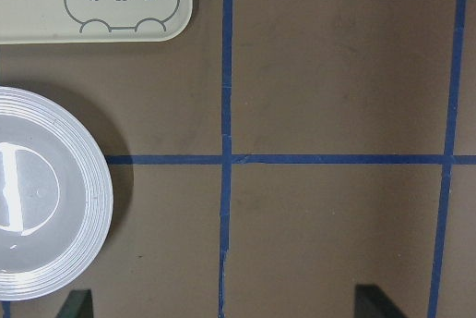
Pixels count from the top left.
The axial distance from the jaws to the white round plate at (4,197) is 30 cm.
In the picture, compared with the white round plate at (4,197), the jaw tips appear lower.
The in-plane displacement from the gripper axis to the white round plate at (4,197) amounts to 21 cm left and 4 cm down.
